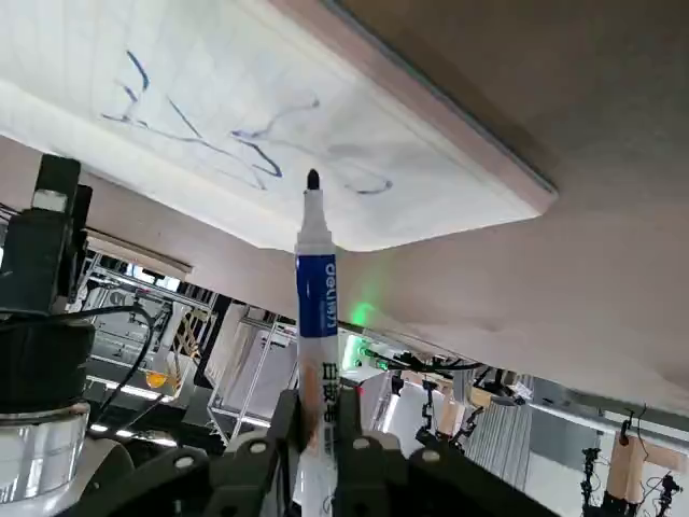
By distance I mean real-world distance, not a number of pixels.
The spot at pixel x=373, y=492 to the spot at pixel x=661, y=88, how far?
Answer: 10.8 centimeters
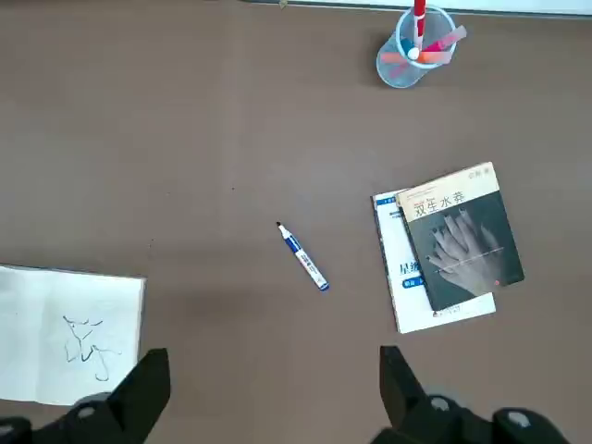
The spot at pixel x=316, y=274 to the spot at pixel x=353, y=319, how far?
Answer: 10.4 centimeters
